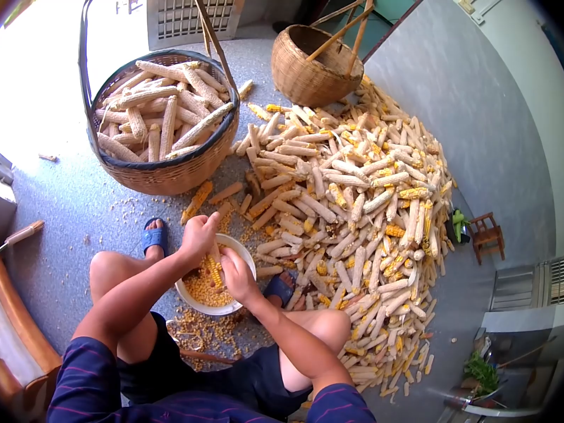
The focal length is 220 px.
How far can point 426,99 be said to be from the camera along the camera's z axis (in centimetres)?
139.4

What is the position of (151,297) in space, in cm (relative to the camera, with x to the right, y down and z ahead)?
(-23.6, 15.7, 31.9)

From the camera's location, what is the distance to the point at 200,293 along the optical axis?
66.0 centimetres

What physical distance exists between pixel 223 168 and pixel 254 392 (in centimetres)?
87.8

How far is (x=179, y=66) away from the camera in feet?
1.938

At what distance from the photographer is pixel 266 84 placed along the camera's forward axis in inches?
46.72

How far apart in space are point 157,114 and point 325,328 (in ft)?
2.414

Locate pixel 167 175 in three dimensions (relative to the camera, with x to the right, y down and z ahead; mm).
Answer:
(-300, -94, 508)

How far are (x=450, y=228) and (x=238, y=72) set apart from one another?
207.3cm

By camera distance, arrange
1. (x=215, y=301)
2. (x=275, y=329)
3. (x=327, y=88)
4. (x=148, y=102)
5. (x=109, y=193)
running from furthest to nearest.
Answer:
(x=327, y=88), (x=109, y=193), (x=215, y=301), (x=148, y=102), (x=275, y=329)

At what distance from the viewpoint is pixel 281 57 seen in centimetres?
87.8

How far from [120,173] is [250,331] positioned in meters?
0.760

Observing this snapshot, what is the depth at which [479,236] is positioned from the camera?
1.844 m

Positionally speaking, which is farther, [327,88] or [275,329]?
[327,88]

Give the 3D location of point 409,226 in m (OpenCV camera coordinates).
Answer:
(0.527, 0.060, 0.784)

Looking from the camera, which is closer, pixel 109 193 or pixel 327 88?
pixel 109 193

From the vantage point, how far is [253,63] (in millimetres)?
1198

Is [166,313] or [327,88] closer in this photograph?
[166,313]

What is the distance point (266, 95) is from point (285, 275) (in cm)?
100.2

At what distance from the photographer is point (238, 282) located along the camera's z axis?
0.392m

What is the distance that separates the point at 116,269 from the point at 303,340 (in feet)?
1.268

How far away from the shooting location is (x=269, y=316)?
0.382 metres

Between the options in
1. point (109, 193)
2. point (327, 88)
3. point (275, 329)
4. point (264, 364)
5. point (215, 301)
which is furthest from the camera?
point (327, 88)
